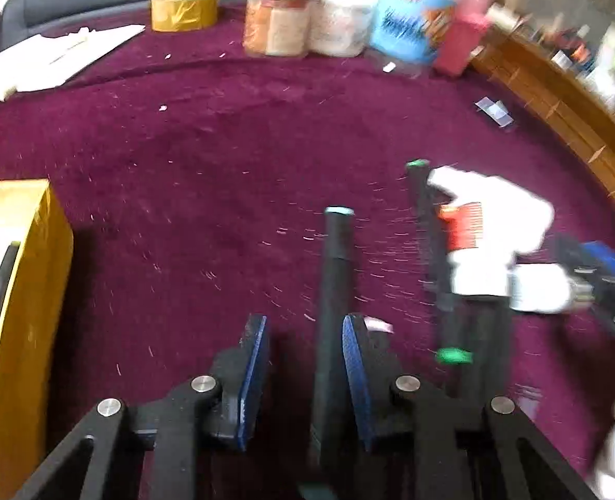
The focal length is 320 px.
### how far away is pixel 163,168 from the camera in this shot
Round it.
Roughly 19 cm

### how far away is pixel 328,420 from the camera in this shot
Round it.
Roughly 12 cm

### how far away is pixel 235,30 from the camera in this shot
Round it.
Roughly 37 cm

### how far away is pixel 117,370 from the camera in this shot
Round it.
Roughly 12 cm

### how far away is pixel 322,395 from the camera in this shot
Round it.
Roughly 12 cm

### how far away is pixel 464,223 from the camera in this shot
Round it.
Roughly 16 cm

